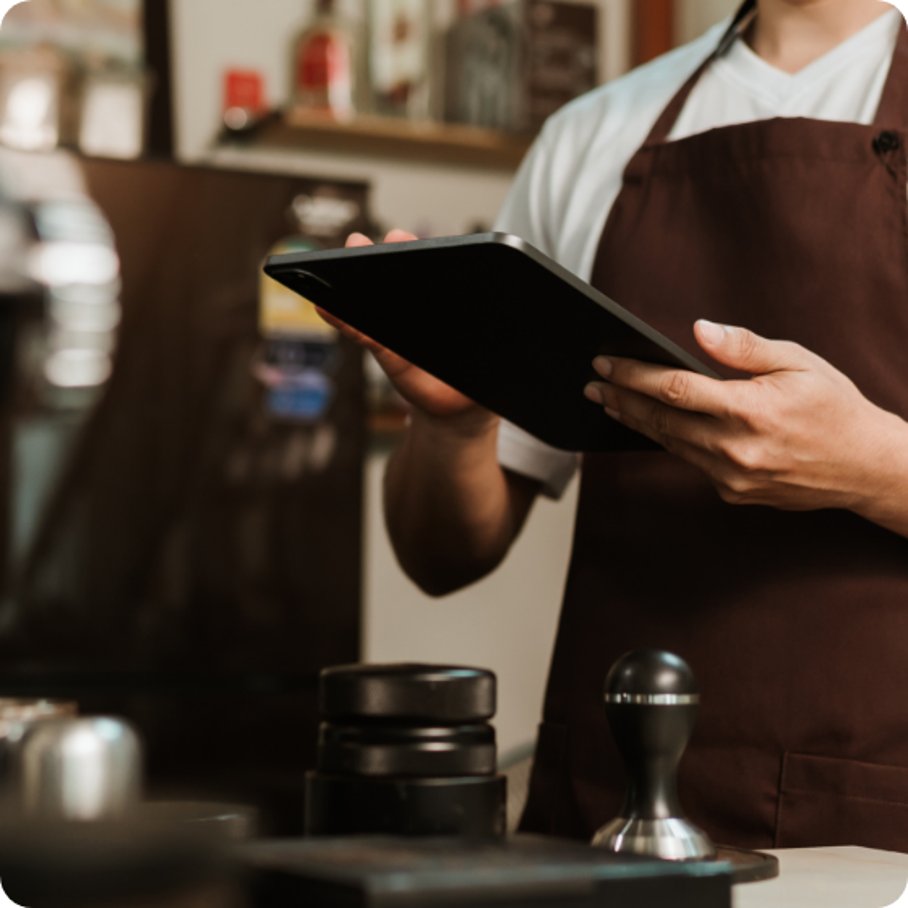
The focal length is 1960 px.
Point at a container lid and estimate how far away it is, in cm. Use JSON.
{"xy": [407, 693], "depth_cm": 77.2}
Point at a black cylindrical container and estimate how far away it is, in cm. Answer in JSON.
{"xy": [406, 753], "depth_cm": 76.8}
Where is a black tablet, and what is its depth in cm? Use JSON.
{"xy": [488, 325], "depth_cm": 100.7}
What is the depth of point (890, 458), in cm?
106.8
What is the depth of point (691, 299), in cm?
123.5
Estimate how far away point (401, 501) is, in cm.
135.4
